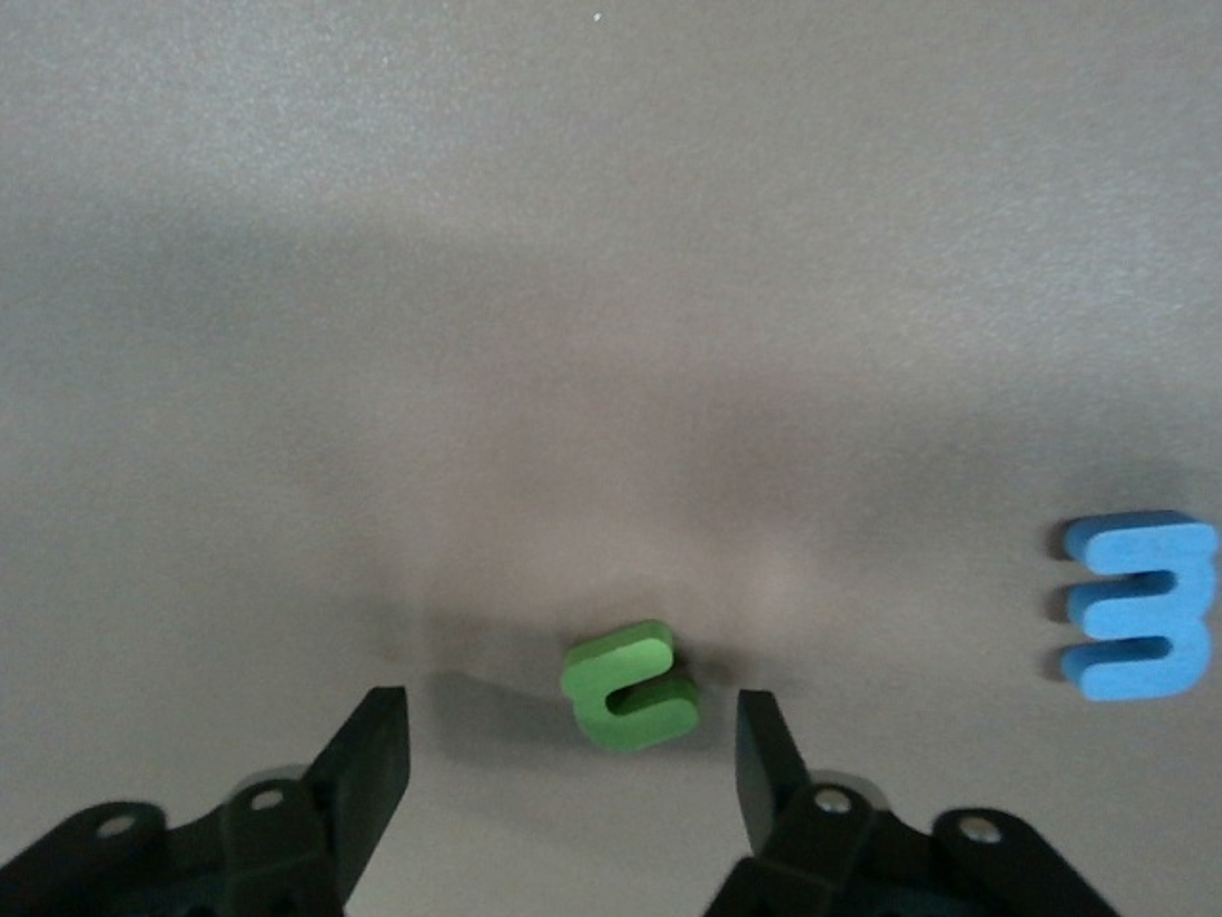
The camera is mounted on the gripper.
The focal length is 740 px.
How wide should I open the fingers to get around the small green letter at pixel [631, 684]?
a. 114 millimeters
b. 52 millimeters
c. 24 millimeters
c
